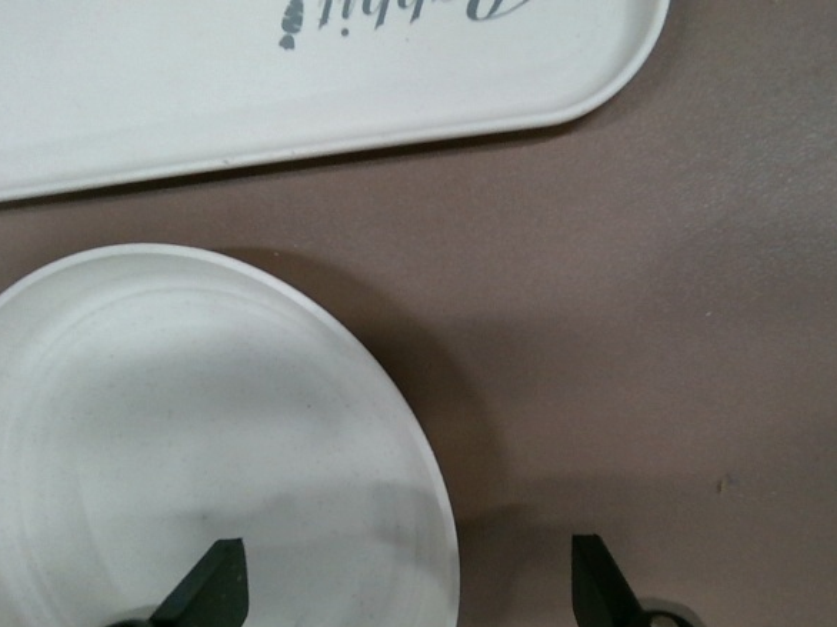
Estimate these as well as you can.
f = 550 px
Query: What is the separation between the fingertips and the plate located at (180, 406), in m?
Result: 0.097 m
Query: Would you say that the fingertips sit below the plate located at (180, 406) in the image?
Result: yes
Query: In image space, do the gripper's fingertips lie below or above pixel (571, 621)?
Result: above
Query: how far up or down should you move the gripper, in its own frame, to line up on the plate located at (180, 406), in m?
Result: 0.034 m up
